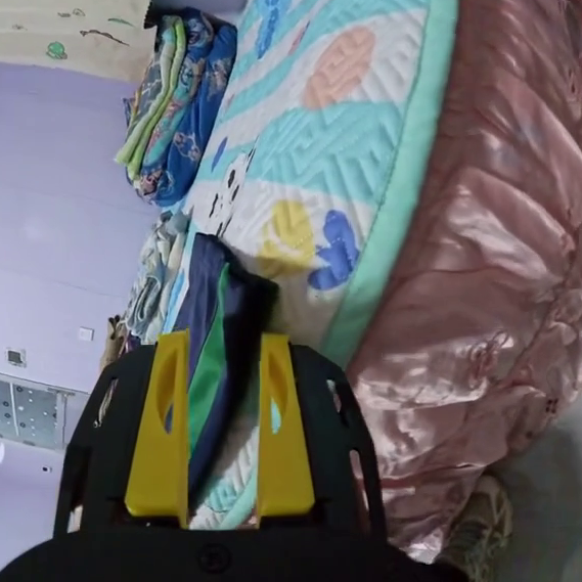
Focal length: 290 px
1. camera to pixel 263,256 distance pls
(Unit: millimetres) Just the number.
232
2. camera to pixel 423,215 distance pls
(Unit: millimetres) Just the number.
172
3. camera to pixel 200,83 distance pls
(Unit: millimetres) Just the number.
771
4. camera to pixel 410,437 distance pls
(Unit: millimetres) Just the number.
229
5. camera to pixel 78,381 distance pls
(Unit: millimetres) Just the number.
1977
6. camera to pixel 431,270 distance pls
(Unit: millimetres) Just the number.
184
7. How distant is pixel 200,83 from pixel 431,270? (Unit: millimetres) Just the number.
940
